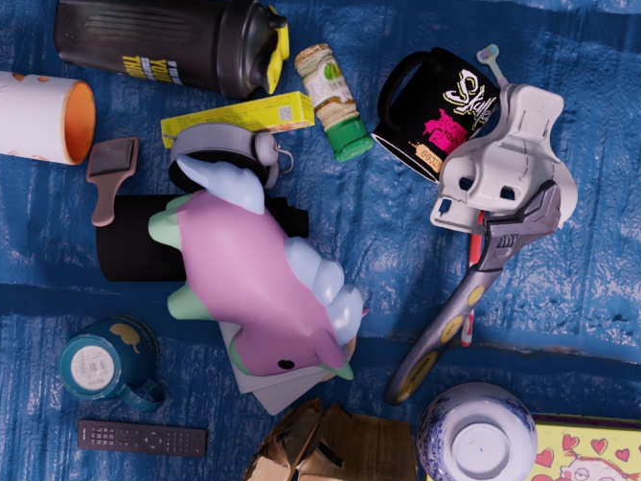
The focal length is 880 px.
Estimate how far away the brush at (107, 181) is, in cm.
85.7
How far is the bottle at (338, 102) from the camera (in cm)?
86.4
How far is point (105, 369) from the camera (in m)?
0.835
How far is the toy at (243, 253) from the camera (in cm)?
77.4
